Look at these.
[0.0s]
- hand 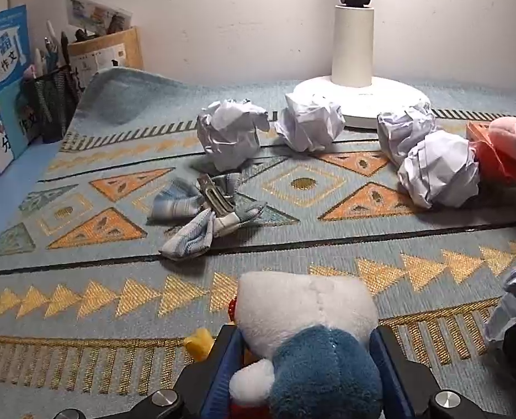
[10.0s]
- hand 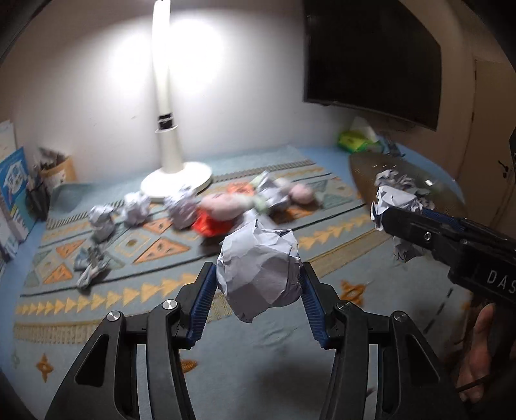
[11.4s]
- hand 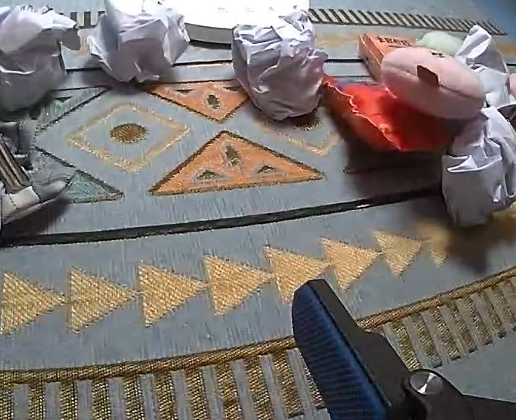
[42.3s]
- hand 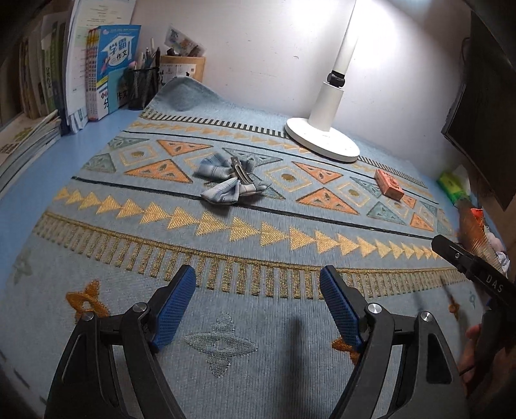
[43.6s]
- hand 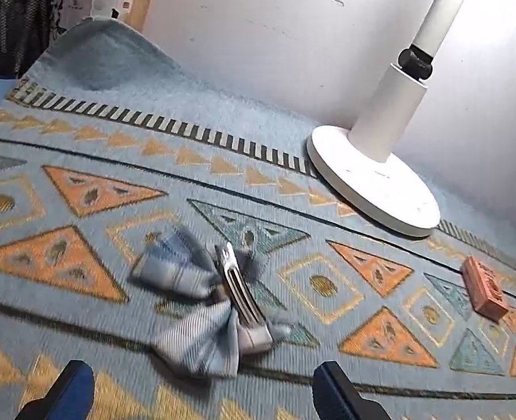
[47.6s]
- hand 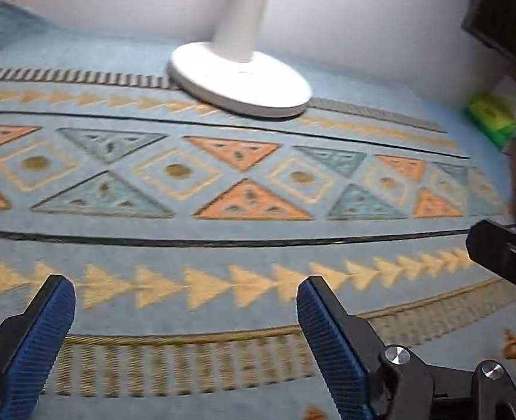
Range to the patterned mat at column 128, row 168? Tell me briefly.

Somewhere near 0.229 m.

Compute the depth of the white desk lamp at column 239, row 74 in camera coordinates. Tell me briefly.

Maybe 0.353 m.

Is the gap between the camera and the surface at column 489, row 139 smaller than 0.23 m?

No.

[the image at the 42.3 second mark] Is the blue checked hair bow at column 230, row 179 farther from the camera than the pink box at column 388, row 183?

No.

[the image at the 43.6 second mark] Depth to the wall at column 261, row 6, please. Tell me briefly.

Around 0.326 m.

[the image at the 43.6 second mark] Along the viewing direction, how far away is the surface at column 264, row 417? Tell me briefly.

Around 0.129 m.

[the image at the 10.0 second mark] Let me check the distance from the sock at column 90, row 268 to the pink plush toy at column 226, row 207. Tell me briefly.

The distance is about 0.206 m.

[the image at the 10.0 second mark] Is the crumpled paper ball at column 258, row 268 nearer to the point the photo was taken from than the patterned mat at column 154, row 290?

Yes.

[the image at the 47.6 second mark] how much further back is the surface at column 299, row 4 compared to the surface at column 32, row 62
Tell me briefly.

Roughly 0.128 m.

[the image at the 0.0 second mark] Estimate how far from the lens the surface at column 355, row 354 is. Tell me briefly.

Estimated at 0.090 m.

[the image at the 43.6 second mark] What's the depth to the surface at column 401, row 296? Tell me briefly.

The depth is 0.229 m.

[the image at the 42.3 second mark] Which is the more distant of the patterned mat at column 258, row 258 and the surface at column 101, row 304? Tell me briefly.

That would be the patterned mat at column 258, row 258.

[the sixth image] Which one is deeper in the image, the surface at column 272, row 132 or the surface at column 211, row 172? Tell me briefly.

The surface at column 272, row 132 sits farther back.

